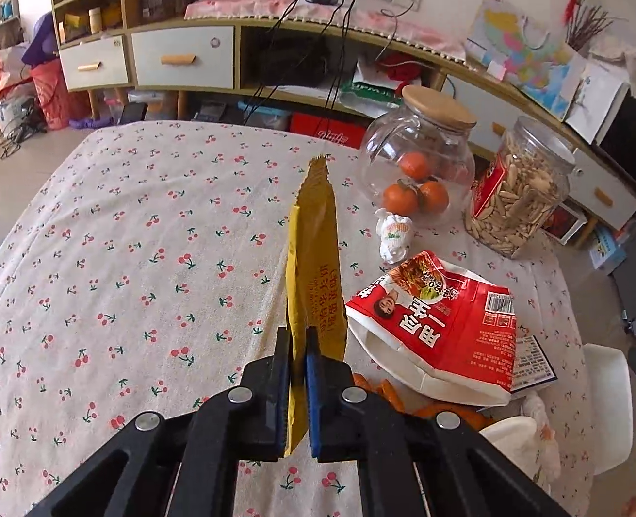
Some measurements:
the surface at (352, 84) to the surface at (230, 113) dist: 38 centimeters.
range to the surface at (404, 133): 27 centimeters.
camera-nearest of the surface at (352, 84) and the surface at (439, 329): The surface at (439, 329).
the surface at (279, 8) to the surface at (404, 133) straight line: 65 centimeters.
